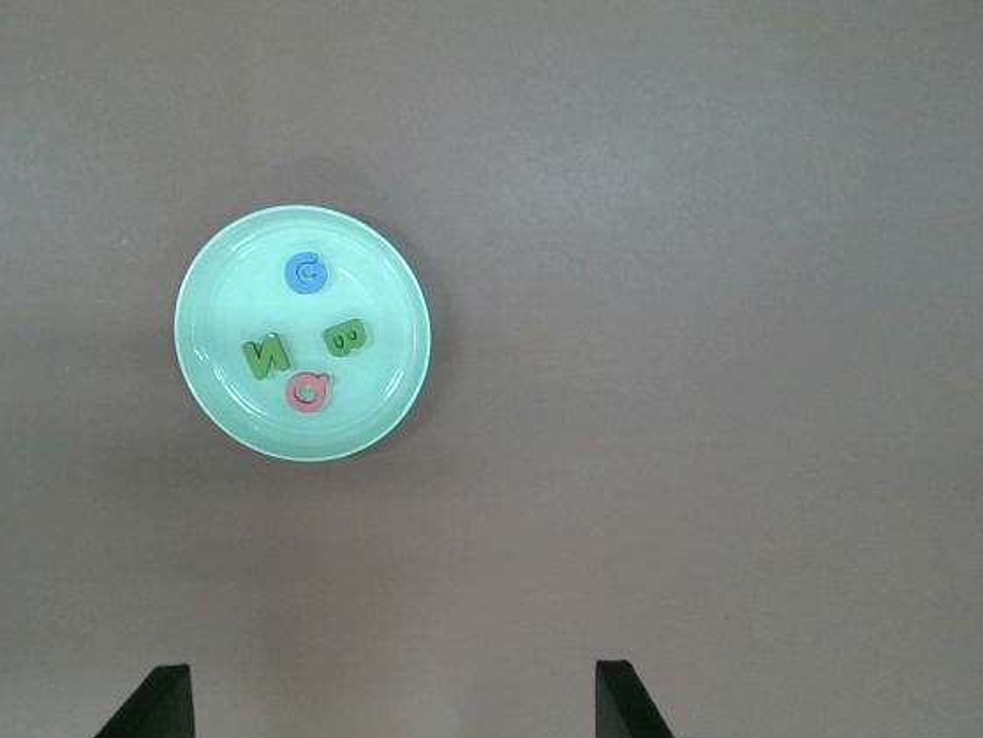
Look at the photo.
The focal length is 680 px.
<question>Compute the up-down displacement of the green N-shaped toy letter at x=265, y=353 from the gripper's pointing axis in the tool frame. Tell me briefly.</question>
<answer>It's 7 centimeters up.</answer>
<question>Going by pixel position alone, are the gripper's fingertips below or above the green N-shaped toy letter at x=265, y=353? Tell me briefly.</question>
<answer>The gripper's fingertips appear below the green N-shaped toy letter at x=265, y=353 in the camera image.</answer>
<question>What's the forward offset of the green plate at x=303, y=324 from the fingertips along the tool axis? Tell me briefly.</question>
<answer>Something like 40 centimeters.</answer>
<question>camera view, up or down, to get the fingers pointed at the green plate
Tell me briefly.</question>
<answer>I'd say up.</answer>
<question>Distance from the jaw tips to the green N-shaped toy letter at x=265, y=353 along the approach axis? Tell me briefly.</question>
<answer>39 centimeters along the approach axis.</answer>
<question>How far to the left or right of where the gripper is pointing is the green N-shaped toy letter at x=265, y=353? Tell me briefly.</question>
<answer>12 centimeters left or so.</answer>
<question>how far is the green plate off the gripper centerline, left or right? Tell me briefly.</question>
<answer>Looks like 9 centimeters left.</answer>
